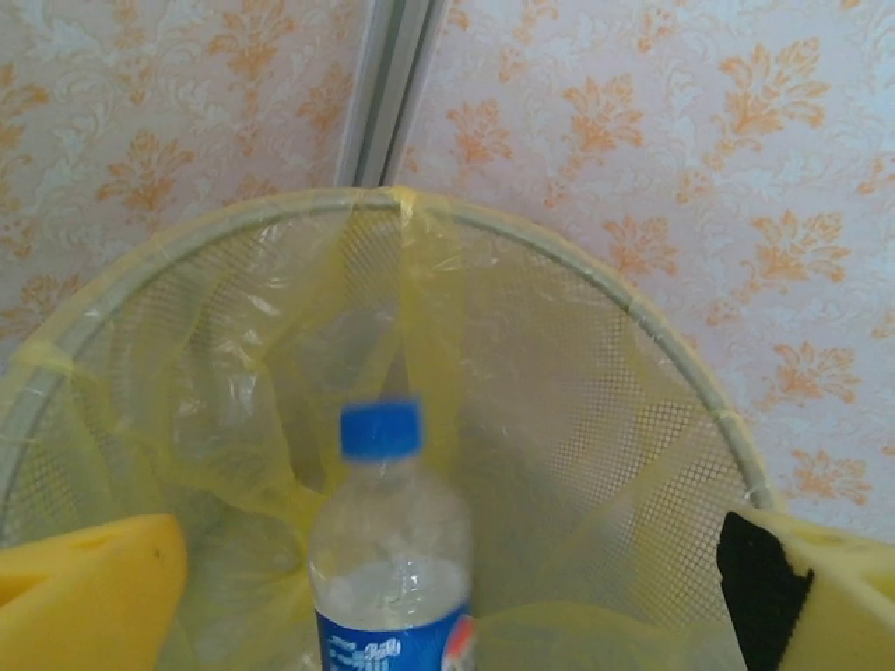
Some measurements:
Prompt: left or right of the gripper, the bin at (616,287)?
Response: right

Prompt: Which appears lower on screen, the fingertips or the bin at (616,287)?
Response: the fingertips

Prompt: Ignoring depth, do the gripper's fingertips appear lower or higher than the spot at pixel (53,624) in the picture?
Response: higher

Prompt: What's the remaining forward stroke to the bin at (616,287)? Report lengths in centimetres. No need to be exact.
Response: 17

